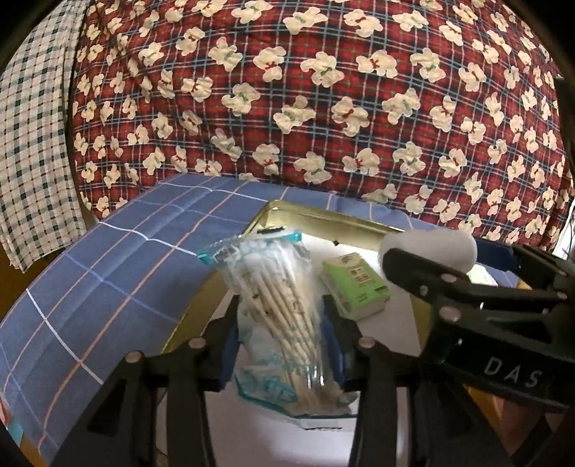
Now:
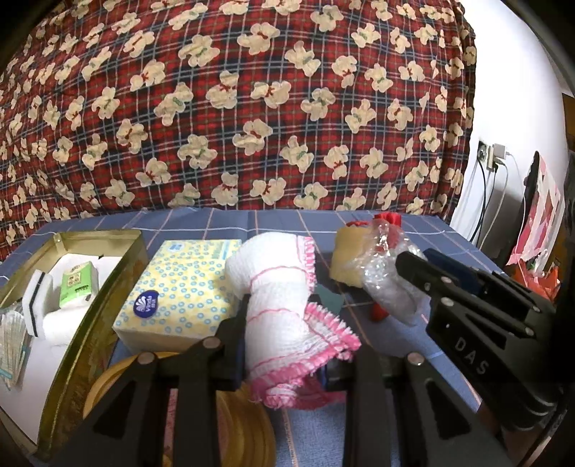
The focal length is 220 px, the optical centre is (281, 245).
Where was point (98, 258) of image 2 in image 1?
[333, 243]
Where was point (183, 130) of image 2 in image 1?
[404, 134]
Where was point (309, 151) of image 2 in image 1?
[481, 187]
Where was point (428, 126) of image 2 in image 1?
[549, 188]
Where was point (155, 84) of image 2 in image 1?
[387, 77]
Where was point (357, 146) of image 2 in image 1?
[508, 193]
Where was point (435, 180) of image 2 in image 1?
[541, 232]
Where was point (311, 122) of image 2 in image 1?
[489, 164]
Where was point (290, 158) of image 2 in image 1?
[468, 189]
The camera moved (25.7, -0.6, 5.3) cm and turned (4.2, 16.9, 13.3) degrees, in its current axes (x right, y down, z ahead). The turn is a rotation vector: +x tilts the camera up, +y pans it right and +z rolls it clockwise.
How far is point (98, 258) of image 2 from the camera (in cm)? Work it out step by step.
Match in image 1: (333, 243)
Lens distortion: too large to triangulate
Depth by eye ~ 24.4 cm
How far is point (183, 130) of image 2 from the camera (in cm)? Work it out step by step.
Match in image 1: (404, 134)
Lens distortion: too large to triangulate
Depth by eye ~ 33.8 cm
